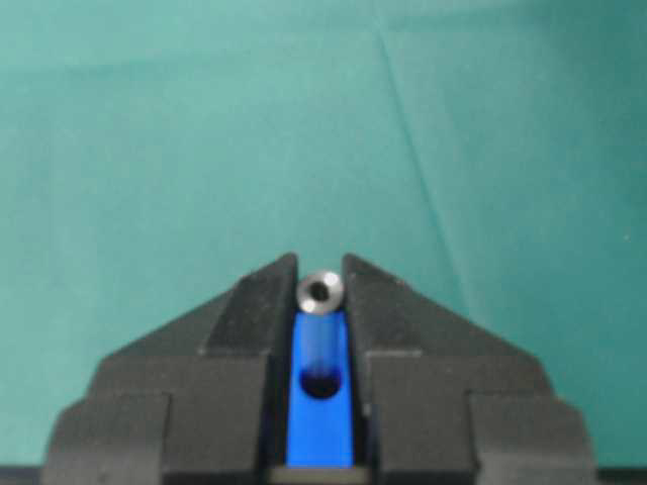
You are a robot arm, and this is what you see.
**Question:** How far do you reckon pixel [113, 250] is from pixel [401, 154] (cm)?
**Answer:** 13.0 centimeters

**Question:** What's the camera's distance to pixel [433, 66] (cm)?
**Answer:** 31.7 centimeters

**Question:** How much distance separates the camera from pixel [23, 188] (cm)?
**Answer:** 28.3 centimeters

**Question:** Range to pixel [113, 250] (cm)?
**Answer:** 26.8 centimeters

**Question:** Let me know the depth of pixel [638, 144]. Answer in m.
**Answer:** 0.294 meters

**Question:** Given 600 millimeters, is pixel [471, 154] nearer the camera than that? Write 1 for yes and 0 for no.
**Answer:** 1

